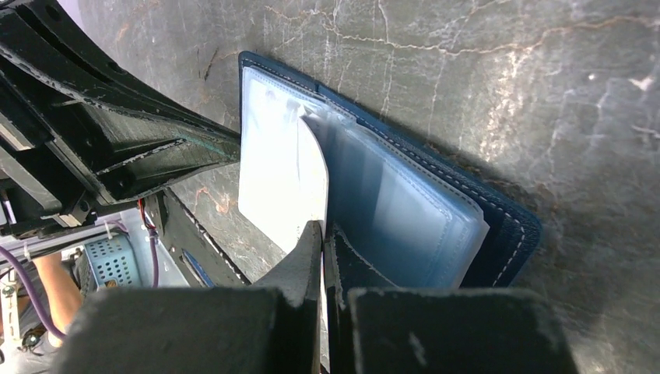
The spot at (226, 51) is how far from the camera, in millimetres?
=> Somewhere near 202 millimetres.
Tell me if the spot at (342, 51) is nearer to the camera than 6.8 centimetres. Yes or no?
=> No
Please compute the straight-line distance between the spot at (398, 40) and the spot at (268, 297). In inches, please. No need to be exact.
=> Looks like 4 inches.
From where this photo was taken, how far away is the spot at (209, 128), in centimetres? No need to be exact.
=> It's 19 centimetres away.
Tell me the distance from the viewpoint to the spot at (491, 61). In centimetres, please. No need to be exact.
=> Somewhere near 9 centimetres.
